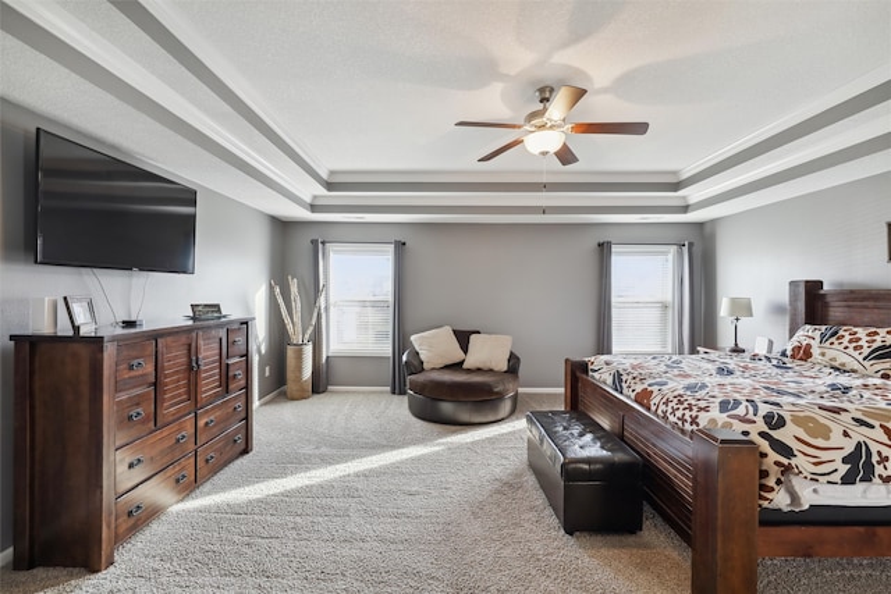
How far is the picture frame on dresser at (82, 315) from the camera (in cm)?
208.4
